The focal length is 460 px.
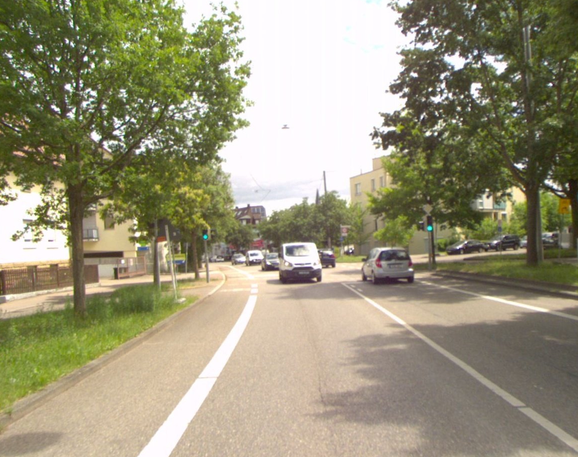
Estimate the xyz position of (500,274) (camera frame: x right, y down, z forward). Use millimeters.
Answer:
(8634, 1888, 17963)

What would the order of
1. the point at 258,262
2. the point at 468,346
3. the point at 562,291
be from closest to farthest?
the point at 468,346 < the point at 562,291 < the point at 258,262

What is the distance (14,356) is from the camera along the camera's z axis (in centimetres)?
784

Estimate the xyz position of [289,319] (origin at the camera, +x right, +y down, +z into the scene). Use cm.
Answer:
(5, 224, 1100)

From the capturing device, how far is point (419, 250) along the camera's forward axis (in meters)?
59.1

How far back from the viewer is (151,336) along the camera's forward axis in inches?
359

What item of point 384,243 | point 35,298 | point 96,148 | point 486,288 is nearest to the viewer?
point 96,148

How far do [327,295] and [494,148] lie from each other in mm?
9561

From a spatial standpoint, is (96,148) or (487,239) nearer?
(96,148)

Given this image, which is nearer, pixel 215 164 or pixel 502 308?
pixel 502 308

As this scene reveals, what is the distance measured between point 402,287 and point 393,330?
34.7 ft

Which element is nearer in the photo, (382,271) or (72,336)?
(72,336)

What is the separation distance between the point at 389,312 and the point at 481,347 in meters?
4.37

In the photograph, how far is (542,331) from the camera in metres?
8.33

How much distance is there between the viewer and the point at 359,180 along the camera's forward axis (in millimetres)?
68803

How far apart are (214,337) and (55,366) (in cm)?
319

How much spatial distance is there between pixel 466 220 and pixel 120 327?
1135 inches

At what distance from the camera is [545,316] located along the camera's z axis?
9.91 meters

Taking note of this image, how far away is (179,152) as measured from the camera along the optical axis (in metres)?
14.5

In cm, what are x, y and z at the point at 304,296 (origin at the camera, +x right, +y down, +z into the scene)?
(61, 249, 1647)

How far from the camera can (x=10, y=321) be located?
11376 millimetres

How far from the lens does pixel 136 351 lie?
8.05m

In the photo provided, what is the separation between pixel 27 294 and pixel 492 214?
56999mm
